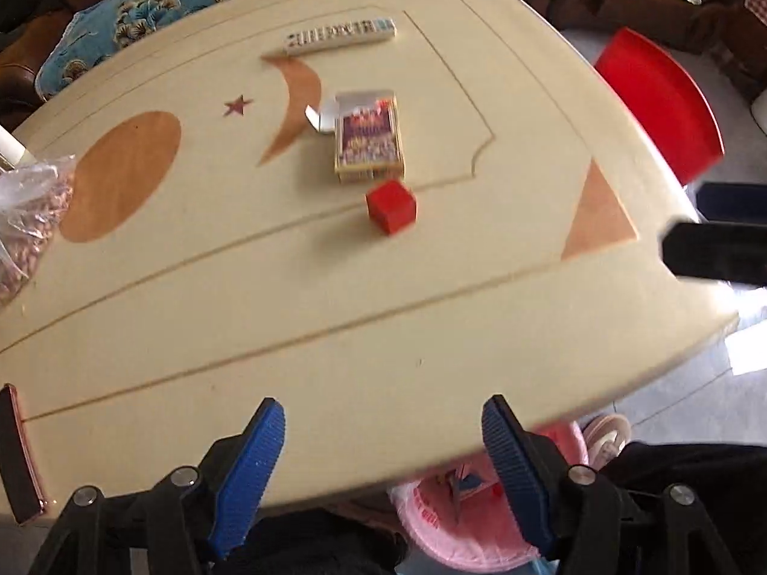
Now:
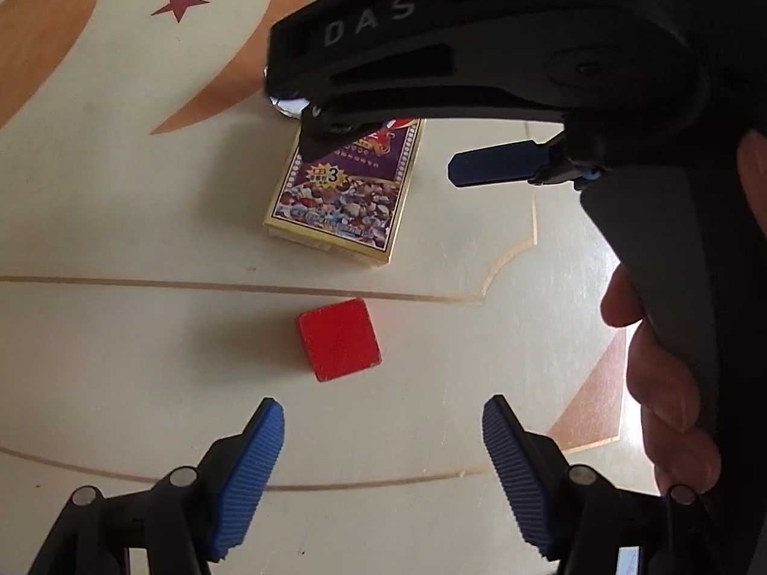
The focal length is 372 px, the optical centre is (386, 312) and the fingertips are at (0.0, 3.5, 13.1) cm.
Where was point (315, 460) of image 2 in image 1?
[408, 288]
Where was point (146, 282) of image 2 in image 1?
[280, 227]
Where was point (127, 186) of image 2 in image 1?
[252, 192]
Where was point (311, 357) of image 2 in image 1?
[381, 222]
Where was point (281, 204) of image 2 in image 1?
[340, 161]
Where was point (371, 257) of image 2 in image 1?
[396, 170]
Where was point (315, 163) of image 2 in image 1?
[348, 139]
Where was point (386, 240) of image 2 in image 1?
[398, 157]
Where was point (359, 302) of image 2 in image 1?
[394, 181]
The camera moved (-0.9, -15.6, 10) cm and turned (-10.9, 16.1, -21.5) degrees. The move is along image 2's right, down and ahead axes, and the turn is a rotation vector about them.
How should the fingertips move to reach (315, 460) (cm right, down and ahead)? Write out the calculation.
In image 1: (408, 288)
Lens distortion: small
Without the rotation = (408, 288) rotated by (10.9, -16.1, 21.5) degrees = (325, 205)
Disparity in y = 205 - 460 = -255 px
Pixels from centre = 205 - 312 = -107 px
Depth = (focal length × move down - pixels from centre × move ahead) / disparity = (372 × (-15.6) - (-107) × 10) / (-255) = (-5803.2 - (-1070)) / (-255) = -4733.2 / (-255) = 18.6 cm
Right of the camera ≈ -3.8 cm
Down from the camera ≈ 7.9 cm
Offset = (right, down, depth) - fingertips = (-3.8, 7.9, 18.6) - (0.0, 3.5, 13.1) = (-3.8, 4.4, 5.5) cm
Between the fingers? no
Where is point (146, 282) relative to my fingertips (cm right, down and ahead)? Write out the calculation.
In image 1: (280, 227)
Lens distortion: large, but it has little effect on this depth
Without the rotation = (280, 227) rotated by (10.9, -16.1, 21.5) degrees = (206, 70)
Disparity in y = 70 - 282 = -212 px
Pixels from centre = 70 - 312 = -242 px
Depth = (focal length × move down - pixels from centre × move ahead) / disparity = (372 × (-15.6) - (-242) × 10) / (-212) = (-5803.2 - (-2420)) / (-212) = -3383.2 / (-212) = 16.0 cm
Right of the camera ≈ -12.2 cm
Down from the camera ≈ -1.5 cm
Offset = (right, down, depth) - fingertips = (-12.2, -1.5, 16.0) - (0.0, 3.5, 13.1) = (-12.2, -5.0, 2.9) cm
Between the fingers? no
